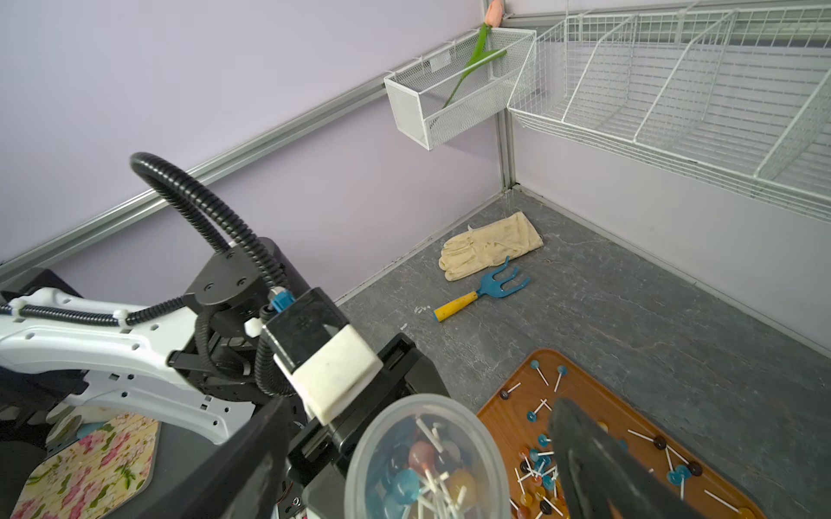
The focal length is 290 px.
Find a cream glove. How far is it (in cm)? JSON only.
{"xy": [477, 249], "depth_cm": 72.7}
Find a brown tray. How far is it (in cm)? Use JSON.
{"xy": [515, 433], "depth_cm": 45.4}
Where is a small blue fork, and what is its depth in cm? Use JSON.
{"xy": [489, 287], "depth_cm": 64.5}
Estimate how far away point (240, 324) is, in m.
0.210
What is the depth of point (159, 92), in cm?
45.7
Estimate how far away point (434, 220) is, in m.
0.825
